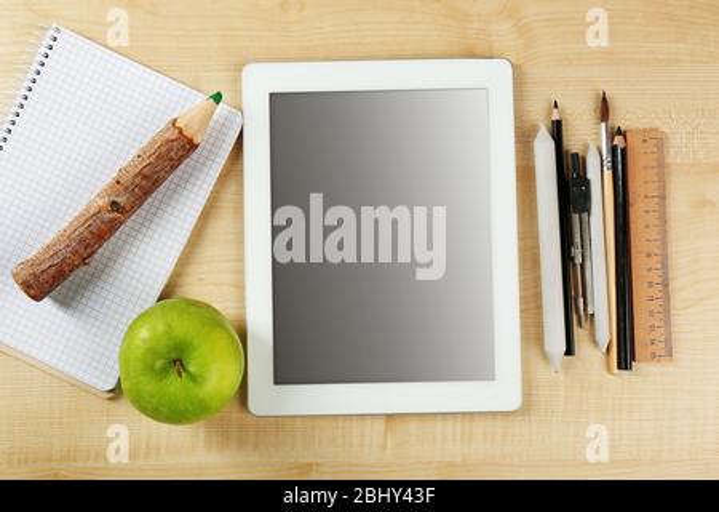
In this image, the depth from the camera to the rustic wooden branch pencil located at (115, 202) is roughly 0.838 meters.
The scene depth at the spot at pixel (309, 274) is 0.864 meters.
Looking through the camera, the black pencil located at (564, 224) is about 0.862 meters away.
